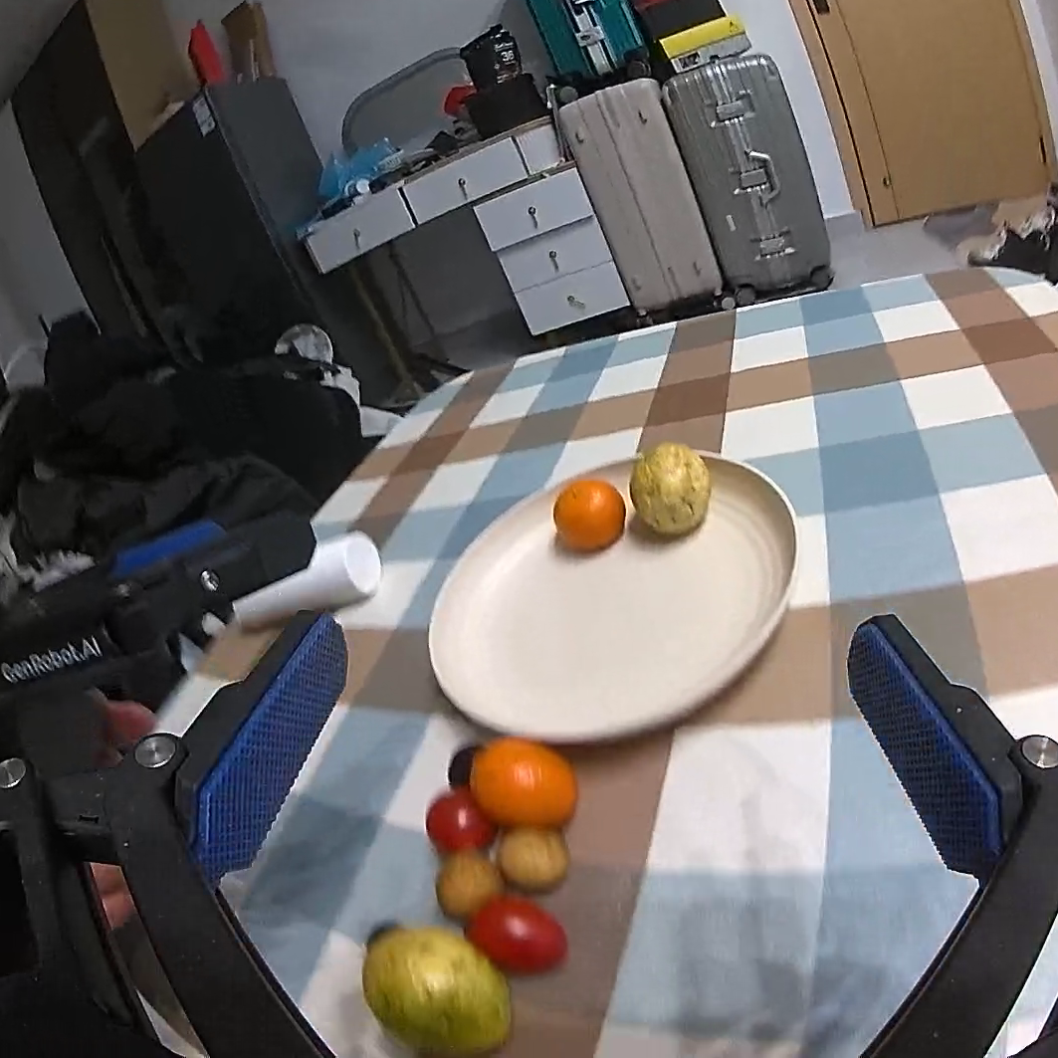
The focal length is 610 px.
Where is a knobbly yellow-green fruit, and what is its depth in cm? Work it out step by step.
Position in the image: (671, 489)
Edge pixels: (663, 534), (676, 443)
Apparent size = sqrt((676 - 663)^2 + (534 - 443)^2) = 92 px
Physical size: about 5.2 cm
Distance = focal length * physical size / apparent size = 610 * 5.2 / 92 = 34.5 cm
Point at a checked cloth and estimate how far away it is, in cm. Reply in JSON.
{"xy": [975, 471], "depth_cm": 30.4}
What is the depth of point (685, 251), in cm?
181.1
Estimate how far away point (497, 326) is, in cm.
250.0
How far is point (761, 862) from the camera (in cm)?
18.2
